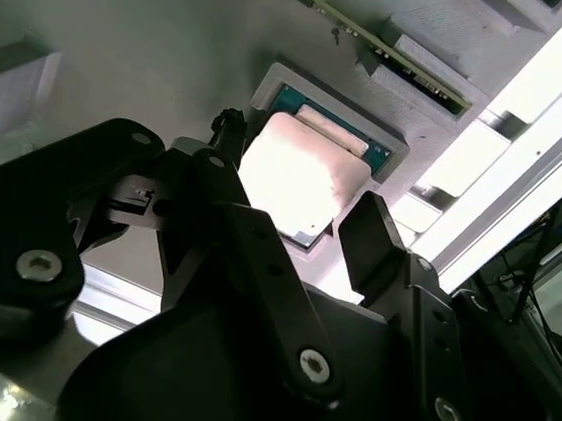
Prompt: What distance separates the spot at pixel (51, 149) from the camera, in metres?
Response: Around 0.090 m

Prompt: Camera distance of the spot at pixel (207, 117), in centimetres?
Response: Around 15.2 cm

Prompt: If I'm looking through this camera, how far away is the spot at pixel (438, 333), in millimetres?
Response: Around 90 mm

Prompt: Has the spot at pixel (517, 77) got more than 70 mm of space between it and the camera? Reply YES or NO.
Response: YES

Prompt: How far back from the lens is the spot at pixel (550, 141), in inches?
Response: Around 6.2 in

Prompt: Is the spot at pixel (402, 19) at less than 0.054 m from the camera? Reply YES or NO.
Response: NO

